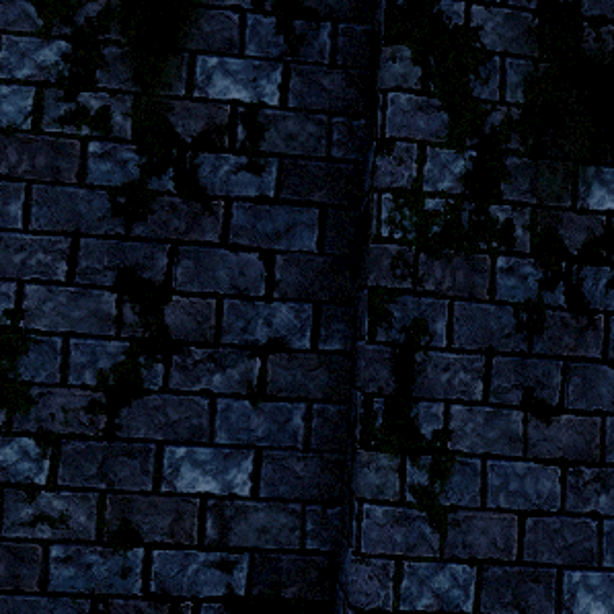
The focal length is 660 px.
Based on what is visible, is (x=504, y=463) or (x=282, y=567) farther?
(x=282, y=567)

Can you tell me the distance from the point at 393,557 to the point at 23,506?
1376 millimetres

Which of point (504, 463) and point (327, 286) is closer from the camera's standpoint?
point (504, 463)

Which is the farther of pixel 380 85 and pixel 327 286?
pixel 327 286

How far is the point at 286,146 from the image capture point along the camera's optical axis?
2.63 metres

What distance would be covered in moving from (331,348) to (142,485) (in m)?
0.90

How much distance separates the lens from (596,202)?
8.06 ft

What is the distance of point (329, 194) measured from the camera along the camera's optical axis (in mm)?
2638

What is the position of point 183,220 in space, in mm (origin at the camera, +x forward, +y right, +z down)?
(2568, -488, -341)

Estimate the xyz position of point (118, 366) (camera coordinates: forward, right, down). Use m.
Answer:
(2.52, -0.73, 0.23)

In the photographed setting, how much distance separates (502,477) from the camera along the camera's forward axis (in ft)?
7.79

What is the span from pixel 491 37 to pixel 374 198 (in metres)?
0.75

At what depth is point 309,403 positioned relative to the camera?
8.51 ft

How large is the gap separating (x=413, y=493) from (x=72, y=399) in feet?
4.31

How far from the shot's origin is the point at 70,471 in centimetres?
248

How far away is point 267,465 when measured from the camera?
2567 mm

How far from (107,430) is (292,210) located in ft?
3.66

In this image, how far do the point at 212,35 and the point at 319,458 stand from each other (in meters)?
1.74

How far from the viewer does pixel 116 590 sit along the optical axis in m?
2.48

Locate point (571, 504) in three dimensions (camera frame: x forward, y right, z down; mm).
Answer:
(2399, 945, 704)

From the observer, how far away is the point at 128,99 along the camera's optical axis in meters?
2.56
